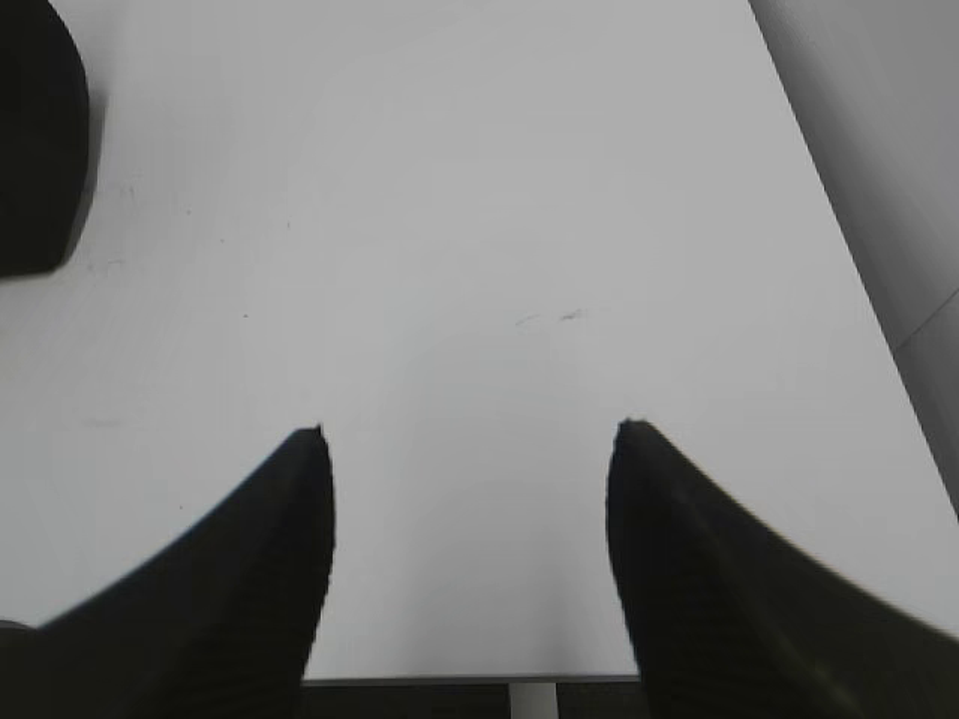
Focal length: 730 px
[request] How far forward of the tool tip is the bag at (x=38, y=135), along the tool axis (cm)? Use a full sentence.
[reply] The remaining forward travel before the fingers are even with the bag at (x=38, y=135) is 28.3 cm.
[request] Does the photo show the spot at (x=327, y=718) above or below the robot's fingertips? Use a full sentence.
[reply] In the photo, the spot at (x=327, y=718) is below the robot's fingertips.
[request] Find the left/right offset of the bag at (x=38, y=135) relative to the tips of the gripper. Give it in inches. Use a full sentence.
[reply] The horizontal offset in the image from the tool tip to the bag at (x=38, y=135) is 8.4 in to the left.
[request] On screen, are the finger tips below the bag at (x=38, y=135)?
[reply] Yes.
